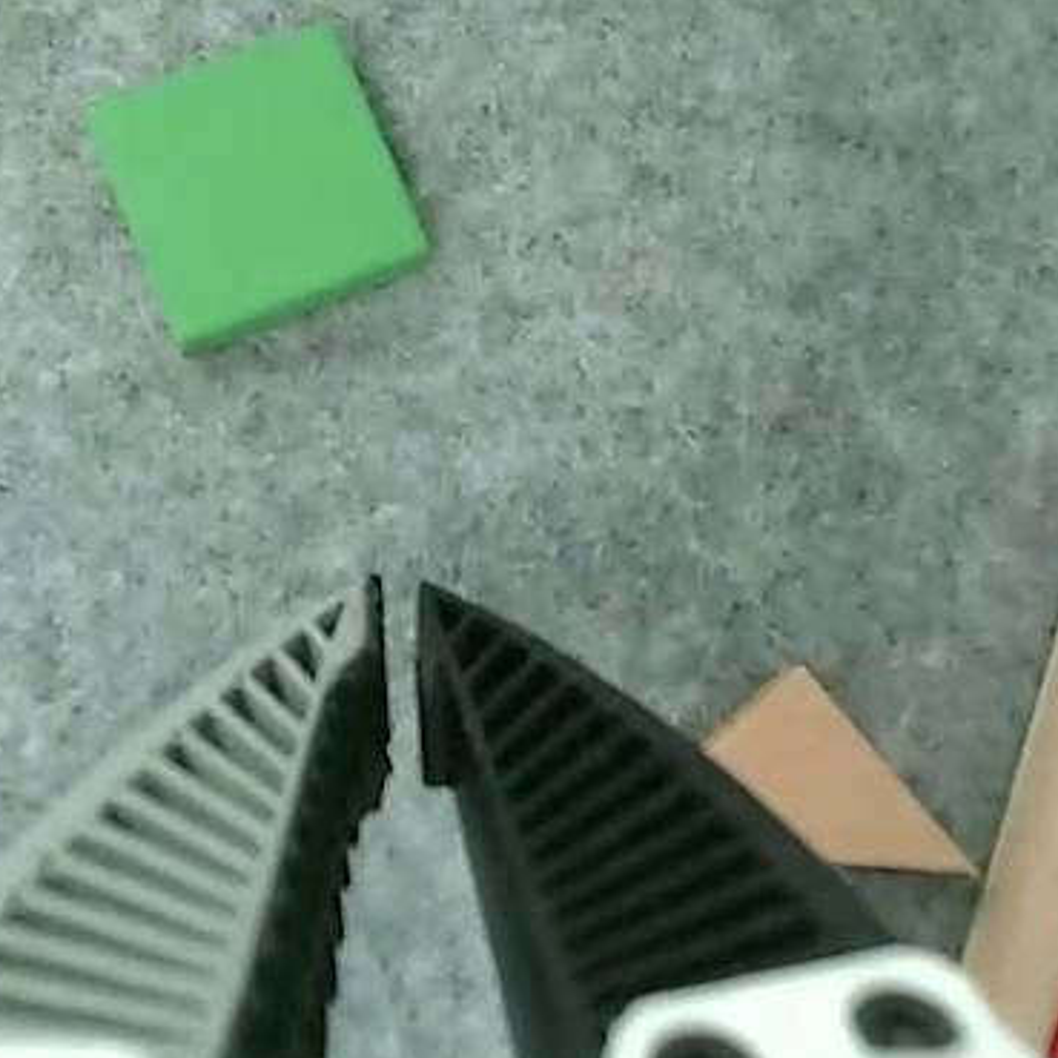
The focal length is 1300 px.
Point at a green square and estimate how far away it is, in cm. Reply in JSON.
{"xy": [250, 187], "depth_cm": 17.2}
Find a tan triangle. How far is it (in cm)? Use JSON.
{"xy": [832, 775], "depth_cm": 16.6}
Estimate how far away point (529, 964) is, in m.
0.09
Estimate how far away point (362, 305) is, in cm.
17.8
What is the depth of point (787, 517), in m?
0.18
